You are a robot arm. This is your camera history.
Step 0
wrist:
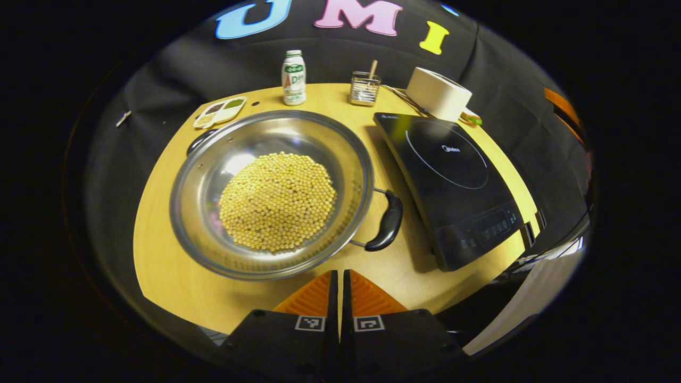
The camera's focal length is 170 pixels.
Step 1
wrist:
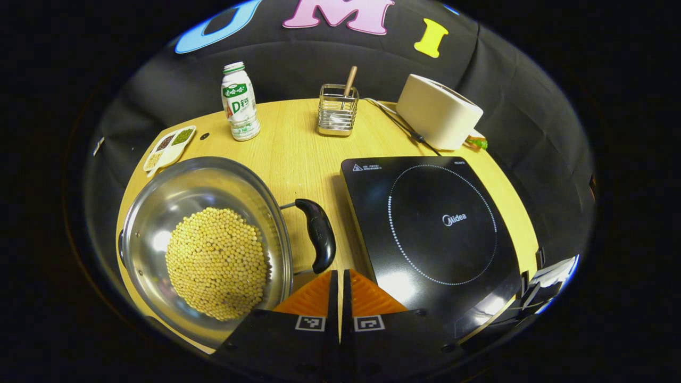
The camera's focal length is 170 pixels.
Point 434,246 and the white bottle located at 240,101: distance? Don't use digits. thirty-nine centimetres
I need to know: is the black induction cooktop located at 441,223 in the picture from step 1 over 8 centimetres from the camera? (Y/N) Y
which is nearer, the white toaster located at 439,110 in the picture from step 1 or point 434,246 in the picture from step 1 point 434,246 in the picture from step 1
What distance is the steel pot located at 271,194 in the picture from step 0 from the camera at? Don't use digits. twenty-three centimetres
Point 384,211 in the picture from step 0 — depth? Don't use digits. twenty-five centimetres
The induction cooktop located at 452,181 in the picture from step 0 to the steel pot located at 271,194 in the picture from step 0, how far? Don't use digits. twenty-eight centimetres
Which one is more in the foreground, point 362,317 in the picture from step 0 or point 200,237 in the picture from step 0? point 362,317 in the picture from step 0
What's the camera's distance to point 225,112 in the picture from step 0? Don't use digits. thirty-six centimetres
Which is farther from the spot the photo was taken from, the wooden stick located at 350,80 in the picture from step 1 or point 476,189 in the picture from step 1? the wooden stick located at 350,80 in the picture from step 1
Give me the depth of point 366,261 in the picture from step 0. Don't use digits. twenty-one centimetres
